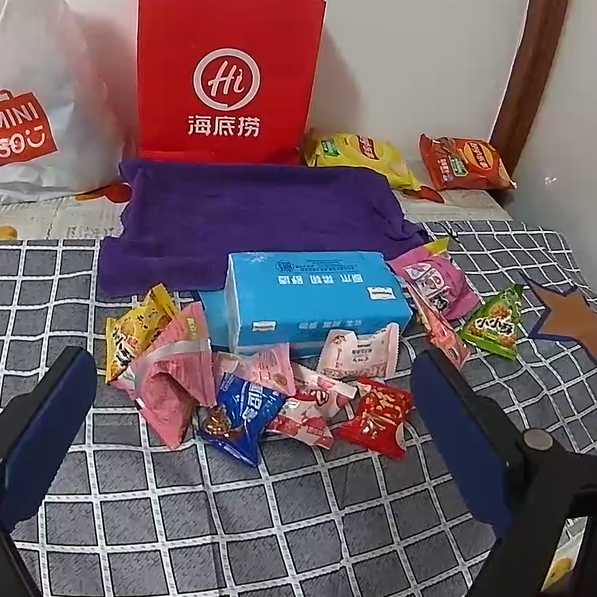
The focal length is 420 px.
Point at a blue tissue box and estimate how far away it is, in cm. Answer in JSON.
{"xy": [281, 297], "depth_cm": 34.6}
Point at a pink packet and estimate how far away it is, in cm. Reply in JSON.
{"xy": [349, 355], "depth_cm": 33.7}
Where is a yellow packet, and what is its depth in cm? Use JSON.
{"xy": [129, 334], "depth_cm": 31.8}
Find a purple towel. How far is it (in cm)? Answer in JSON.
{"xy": [186, 217], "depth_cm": 51.2}
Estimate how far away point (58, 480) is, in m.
0.24
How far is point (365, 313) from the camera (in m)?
0.34
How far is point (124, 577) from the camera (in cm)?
19.6
